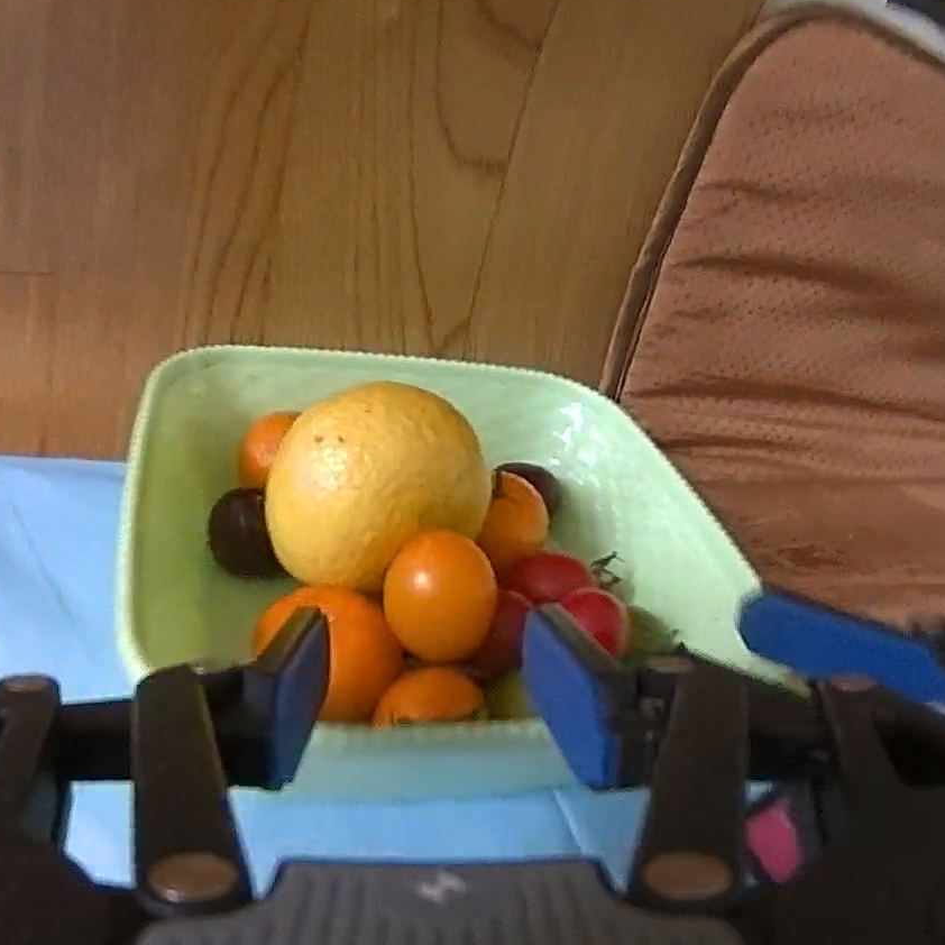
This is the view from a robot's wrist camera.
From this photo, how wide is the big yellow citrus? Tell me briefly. I'd say 0.044 metres.
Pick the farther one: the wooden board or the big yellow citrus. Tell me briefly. Looks like the wooden board.
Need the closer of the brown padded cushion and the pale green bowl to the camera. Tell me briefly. It's the pale green bowl.
